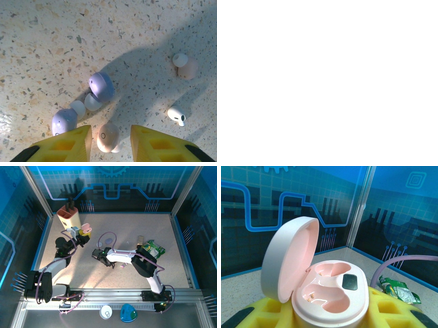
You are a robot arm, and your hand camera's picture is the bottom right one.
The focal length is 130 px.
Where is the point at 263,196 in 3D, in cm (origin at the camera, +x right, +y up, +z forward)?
(-22.7, 17.4, 44.7)

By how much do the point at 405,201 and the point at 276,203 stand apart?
658 mm

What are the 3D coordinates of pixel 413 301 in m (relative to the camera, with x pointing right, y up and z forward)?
(0.310, -0.202, 0.482)

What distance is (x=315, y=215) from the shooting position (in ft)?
2.151

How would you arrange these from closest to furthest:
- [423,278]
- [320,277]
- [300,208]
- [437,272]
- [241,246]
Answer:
[320,277] → [241,246] → [300,208] → [437,272] → [423,278]

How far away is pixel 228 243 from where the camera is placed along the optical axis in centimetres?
42.7

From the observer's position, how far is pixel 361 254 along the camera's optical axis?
85.0 centimetres

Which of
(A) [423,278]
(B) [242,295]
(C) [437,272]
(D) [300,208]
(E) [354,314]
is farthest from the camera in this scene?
(A) [423,278]

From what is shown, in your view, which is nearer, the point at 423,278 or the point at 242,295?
the point at 242,295

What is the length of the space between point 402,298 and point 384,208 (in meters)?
0.524

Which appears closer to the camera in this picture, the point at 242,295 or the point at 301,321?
the point at 301,321

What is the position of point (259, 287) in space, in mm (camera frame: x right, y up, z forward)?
(-226, -131, 422)

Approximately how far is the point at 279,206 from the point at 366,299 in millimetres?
518

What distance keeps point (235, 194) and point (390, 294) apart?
1.990ft

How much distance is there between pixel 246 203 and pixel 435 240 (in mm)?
835

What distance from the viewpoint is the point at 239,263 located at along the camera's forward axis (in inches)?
18.84

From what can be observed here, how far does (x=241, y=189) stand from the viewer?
1.298 ft

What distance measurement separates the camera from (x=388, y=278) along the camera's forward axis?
0.533 meters

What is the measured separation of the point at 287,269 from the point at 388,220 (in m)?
0.825

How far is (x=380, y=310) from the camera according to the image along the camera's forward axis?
6.9 centimetres

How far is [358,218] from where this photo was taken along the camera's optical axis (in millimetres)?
900

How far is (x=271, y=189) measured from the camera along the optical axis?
45.9 cm
